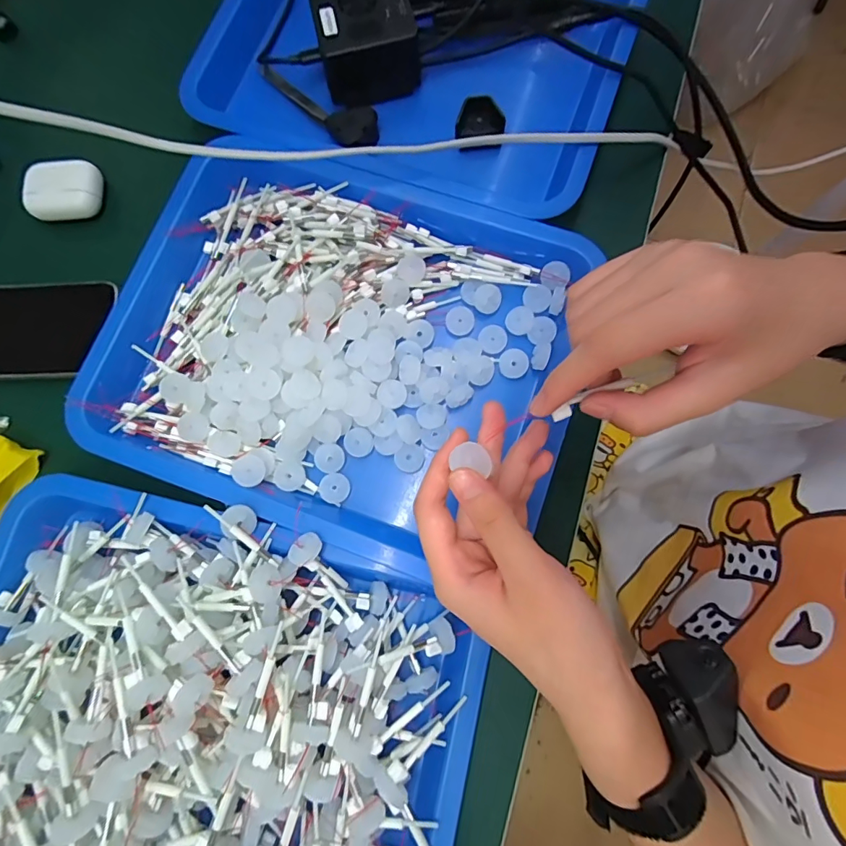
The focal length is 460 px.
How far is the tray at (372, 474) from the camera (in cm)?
33.3
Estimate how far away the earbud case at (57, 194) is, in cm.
37.8
